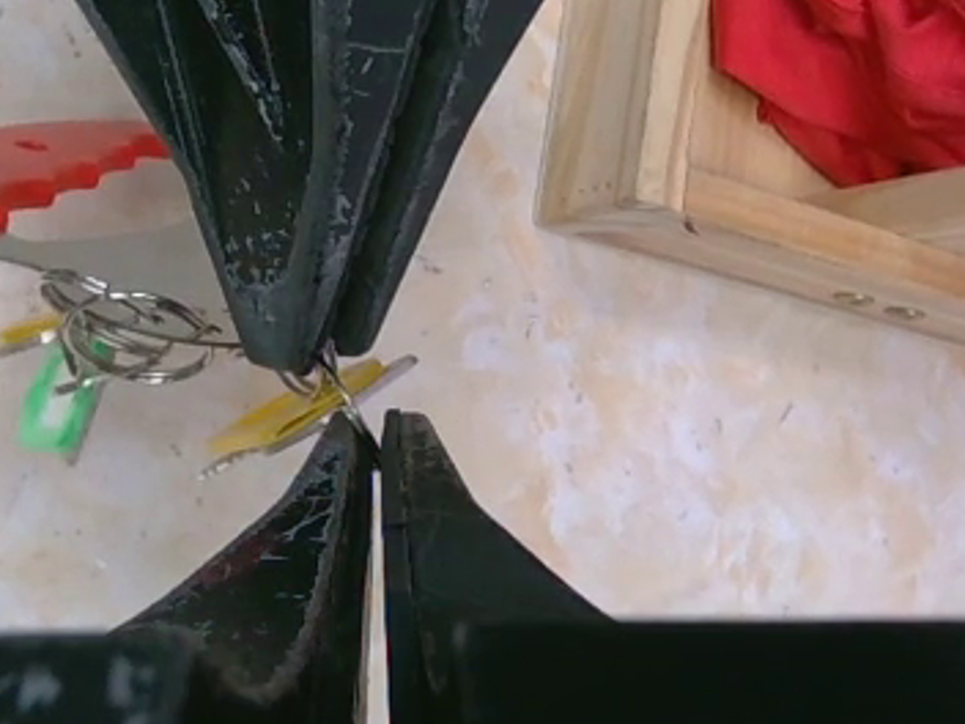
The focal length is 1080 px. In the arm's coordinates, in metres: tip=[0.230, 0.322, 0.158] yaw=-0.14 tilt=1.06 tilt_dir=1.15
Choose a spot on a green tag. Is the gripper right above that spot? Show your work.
Green tag: at (58, 415)
Where the gripper would land: (143, 421)
Error right in the image ≈ -0.021 m
Error up in the image ≈ 0.001 m
Image right, in the arm's axes = (cos(yaw), sin(yaw)) = (cos(-0.14), sin(-0.14)) = (0.990, -0.140)
Image up, in the arm's axes = (-sin(yaw), cos(yaw)) = (0.140, 0.990)
Move = error right × image right + error up × image up = -0.021 × (0.990, -0.140) + 0.001 × (0.140, 0.990) = (-0.021, 0.004) m
New position = tip + move = (0.230, 0.322) + (-0.021, 0.004) = (0.209, 0.326) m
Distance to move = √((-0.021)² + 0.004²) = 0.021 m
Lined up (within 0.02 m)? 0.021 ≥ 0.02, so no
